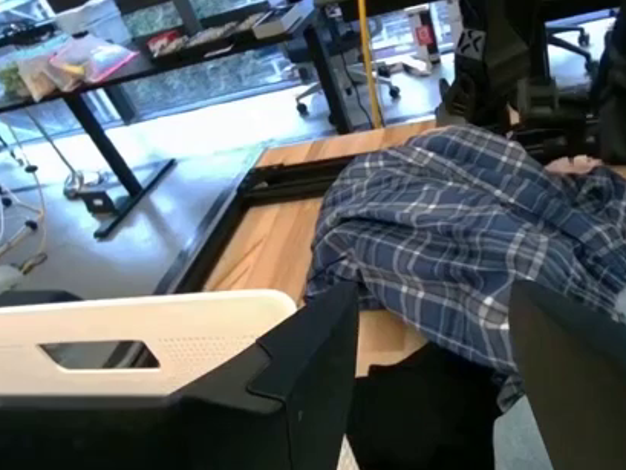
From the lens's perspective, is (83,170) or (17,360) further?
(83,170)

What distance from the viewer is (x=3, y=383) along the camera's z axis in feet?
1.166

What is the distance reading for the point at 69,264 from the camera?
283.8 centimetres

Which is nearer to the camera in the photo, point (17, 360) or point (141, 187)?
point (17, 360)

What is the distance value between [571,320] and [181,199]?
120.28 inches

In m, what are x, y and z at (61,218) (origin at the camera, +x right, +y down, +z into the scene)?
(-1.578, -0.109, 3.389)

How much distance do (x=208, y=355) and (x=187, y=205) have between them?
2742 mm

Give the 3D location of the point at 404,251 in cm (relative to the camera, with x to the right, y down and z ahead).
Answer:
(7.6, 1.4, 40.3)

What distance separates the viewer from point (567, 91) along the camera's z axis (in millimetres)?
429

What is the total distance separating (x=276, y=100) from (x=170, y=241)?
1.635 m

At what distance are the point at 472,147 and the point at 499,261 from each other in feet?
0.435

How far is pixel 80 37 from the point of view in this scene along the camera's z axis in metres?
2.568

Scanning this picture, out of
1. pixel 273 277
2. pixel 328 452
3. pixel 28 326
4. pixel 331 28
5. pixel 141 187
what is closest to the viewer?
pixel 328 452

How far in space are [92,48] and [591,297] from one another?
262.5 centimetres

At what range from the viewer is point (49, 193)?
12.470ft

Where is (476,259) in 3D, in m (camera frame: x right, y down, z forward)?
(0.125, 0.019, 0.367)

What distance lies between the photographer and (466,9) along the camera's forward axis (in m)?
0.512

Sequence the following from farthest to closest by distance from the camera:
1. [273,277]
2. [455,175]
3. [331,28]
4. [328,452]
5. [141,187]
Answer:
[141,187] → [331,28] → [273,277] → [455,175] → [328,452]

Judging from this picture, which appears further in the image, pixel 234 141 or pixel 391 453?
pixel 234 141

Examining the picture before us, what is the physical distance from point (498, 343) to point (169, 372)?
0.697 feet

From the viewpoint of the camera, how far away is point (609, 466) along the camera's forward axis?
62mm

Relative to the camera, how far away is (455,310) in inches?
14.45

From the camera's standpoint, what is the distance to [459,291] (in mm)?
370
